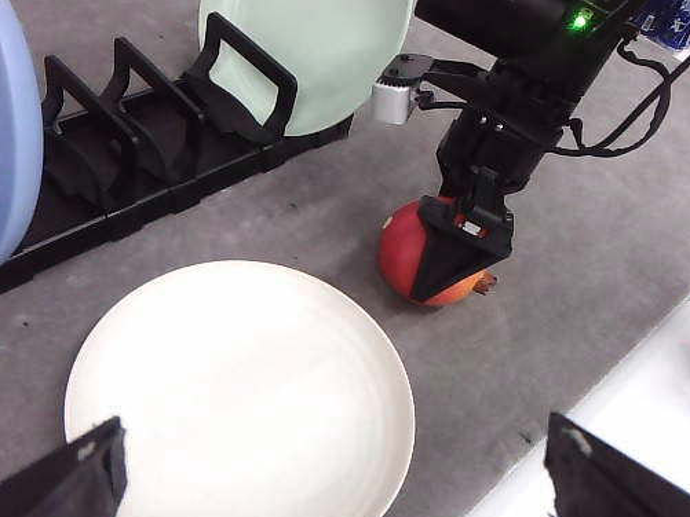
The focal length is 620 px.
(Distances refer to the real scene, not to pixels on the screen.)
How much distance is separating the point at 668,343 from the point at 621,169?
21.6cm

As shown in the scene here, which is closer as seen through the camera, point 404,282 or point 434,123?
point 404,282

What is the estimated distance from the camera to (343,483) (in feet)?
1.20

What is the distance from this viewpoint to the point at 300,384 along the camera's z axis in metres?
0.41

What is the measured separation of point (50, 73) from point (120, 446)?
16.25 inches

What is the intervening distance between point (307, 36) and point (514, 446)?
1.212 ft

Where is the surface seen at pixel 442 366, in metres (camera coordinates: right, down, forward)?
(0.070, 0.078, 0.448)

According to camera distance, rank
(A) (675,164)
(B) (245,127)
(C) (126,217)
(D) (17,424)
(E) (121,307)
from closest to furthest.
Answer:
(D) (17,424) → (E) (121,307) → (C) (126,217) → (B) (245,127) → (A) (675,164)

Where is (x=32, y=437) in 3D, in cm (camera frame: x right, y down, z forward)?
(-17.7, 10.2, 35.0)

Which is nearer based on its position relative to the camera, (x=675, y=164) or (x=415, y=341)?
(x=415, y=341)

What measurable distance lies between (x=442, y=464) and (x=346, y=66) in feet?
1.05

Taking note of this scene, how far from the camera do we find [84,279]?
1.393 ft

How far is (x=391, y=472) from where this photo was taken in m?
0.37

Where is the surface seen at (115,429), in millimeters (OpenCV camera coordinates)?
(-43, 32, 115)

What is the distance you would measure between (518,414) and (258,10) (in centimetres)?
40.3

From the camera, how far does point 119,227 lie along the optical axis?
0.45 meters

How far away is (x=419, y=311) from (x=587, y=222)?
0.712 ft

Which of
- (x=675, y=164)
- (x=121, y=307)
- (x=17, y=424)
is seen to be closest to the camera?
(x=17, y=424)

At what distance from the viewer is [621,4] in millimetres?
335

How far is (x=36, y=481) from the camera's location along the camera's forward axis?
9.5 cm

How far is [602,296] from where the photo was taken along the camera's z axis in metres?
0.53

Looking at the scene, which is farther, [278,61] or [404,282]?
[278,61]

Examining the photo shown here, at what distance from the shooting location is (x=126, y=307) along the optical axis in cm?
39.0
